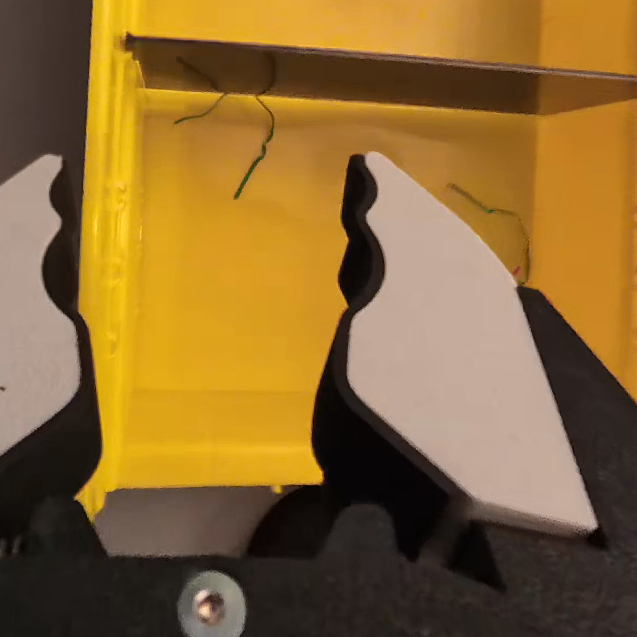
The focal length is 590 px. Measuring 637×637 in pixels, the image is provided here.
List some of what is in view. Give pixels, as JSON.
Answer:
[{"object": "dark divider", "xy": [413, 77]}]

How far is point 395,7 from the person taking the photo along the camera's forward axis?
0.829ft

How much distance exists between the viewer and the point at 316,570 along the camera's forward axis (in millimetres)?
59

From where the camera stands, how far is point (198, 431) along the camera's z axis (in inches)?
8.98

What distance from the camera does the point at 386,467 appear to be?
7.5 centimetres

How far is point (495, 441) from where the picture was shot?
0.251 ft

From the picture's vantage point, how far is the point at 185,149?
240 millimetres
